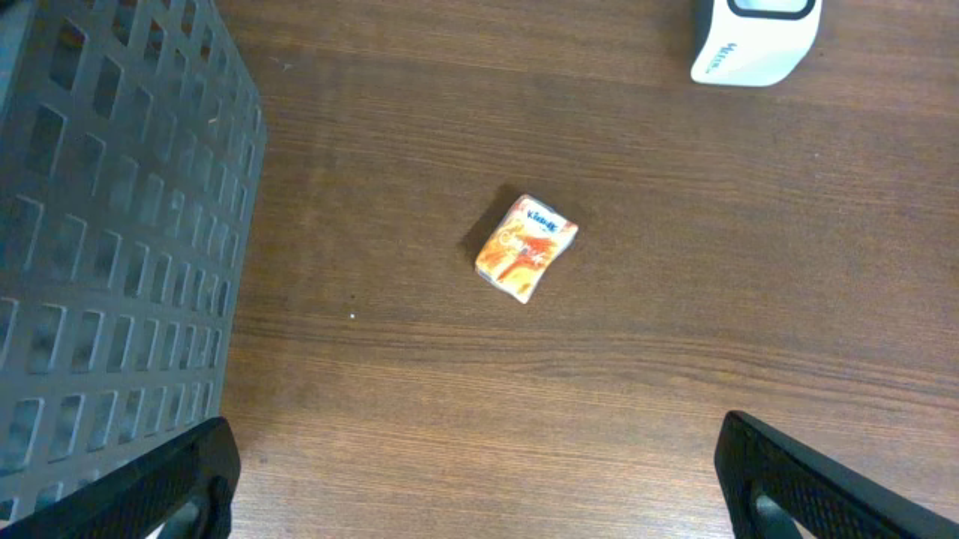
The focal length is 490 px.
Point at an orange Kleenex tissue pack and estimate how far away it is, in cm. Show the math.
Position in the image: (534, 234)
Opposite edges: (496, 287), (551, 210)
Size in the image = √((551 − 496)² + (287 − 210)²) = 95 px
True size ≈ 7.9 cm
Distance = focal length × true size / size in the image = 490 × 7.9 / 95 = 40.7 cm
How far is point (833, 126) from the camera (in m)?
0.46
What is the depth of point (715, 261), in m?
0.42
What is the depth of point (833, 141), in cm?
45.1
